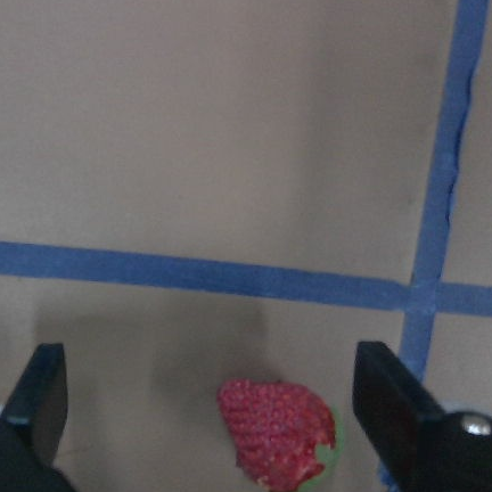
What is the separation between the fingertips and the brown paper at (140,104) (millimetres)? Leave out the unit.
80
